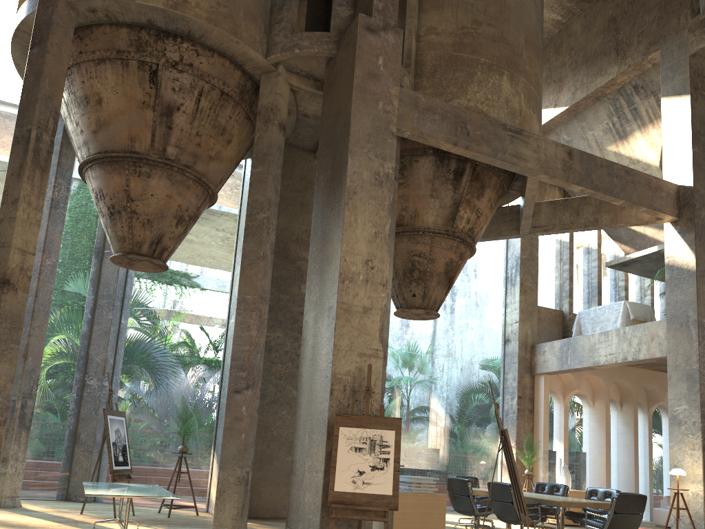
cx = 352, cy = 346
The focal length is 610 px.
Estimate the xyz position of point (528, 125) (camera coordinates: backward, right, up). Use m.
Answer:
(-9.92, 2.88, 3.62)

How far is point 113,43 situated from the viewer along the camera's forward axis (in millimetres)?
7813

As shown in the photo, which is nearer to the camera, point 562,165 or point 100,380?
point 562,165

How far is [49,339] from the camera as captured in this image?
37535mm

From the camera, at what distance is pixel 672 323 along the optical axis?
1068 centimetres

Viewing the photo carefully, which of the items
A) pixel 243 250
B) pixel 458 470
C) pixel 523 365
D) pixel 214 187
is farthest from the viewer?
pixel 458 470

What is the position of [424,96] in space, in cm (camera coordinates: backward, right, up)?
(-880, 105, 363)

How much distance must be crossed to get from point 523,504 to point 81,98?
7662mm

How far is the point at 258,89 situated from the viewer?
8.89m

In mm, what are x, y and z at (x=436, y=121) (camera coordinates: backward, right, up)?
(-8824, 1220, 3277)

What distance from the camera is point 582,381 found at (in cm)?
1519

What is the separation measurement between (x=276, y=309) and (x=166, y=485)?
3072cm

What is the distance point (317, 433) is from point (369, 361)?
998 millimetres

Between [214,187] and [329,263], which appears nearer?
[329,263]

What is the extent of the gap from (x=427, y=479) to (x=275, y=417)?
21945 millimetres

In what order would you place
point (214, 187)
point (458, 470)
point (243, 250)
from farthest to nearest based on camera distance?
point (458, 470) > point (214, 187) > point (243, 250)

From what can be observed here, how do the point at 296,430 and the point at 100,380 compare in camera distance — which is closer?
the point at 296,430

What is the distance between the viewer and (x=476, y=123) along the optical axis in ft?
30.0

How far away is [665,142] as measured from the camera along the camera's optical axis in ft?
37.3

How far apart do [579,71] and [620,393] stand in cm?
793

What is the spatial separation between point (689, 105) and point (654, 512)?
888 cm

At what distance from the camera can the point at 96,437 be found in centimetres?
1059

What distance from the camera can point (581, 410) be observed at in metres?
56.9
